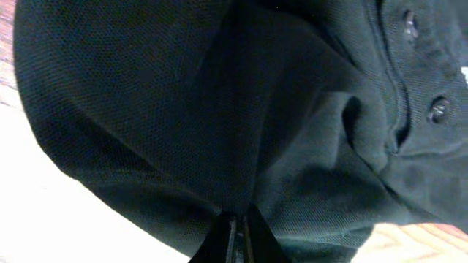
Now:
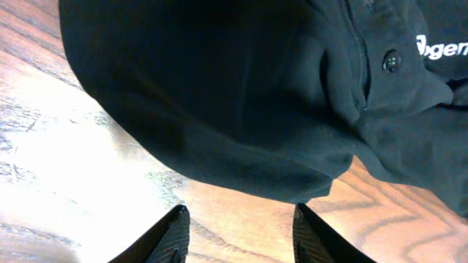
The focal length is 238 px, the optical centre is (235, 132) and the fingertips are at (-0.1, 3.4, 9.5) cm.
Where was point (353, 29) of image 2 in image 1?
[391, 71]
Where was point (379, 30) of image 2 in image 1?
[425, 72]
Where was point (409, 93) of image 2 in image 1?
[454, 144]
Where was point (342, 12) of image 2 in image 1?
[377, 48]
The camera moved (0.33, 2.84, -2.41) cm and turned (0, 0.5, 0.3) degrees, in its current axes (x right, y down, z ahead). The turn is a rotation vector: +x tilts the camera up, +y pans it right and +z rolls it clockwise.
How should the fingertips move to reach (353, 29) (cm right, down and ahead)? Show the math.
In image 1: (391, 71)
Lens distortion: small
Corrected for the turn = (391, 71) rotated by (0, -0.5, -0.3) degrees = (388, 71)
Parallax in y = 71 - 29 = 42 px
Pixels from centre = 71 - 132 = -61 px
Depth = (focal length · move down - pixels from centre · move ahead) / parallax = (238 · 2.84 - (-61) · (-2.41)) / 42 = (675.92 - 147.01) / 42 = 528.91 / 42 = 12.6 cm
Right of the camera = (x - centre x) · depth / focal length = (353 - 235) · 12.6 / 238 = 6.2 cm
Down from the camera = (y - centre y) · depth / focal length = (29 - 132) · 12.6 / 238 = -5.5 cm
From the fingertips = (right, down, depth) - fingertips = (6.2, -5.5, 12.6) - (-0.1, 3.4, 9.5) = (6.3, -8.9, 3.1) cm
Would closing now pinch that exact spot? no
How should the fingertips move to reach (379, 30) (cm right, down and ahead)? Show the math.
In image 1: (425, 72)
Lens distortion: small
Corrected for the turn = (425, 72) rotated by (0, -0.5, -0.3) degrees = (421, 71)
Parallax in x = 421 - 379 = 42 px
Pixels from centre = 421 - 235 = 186 px
Depth = (focal length · move right - pixels from centre · move ahead) / parallax = (238 · 0.33 - 186 · (-2.41)) / 42 = (78.54 - (-448.26)) / 42 = 526.8 / 42 = 12.5 cm
Right of the camera = (x - centre x) · depth / focal length = (379 - 235) · 12.5 / 238 = 7.6 cm
Down from the camera = (y - centre y) · depth / focal length = (30 - 132) · 12.5 / 238 = -5.4 cm
From the fingertips = (right, down, depth) - fingertips = (7.6, -5.4, 12.5) - (-0.1, 3.4, 9.5) = (7.7, -8.8, 3.0) cm
Would closing now pinch that exact spot? no
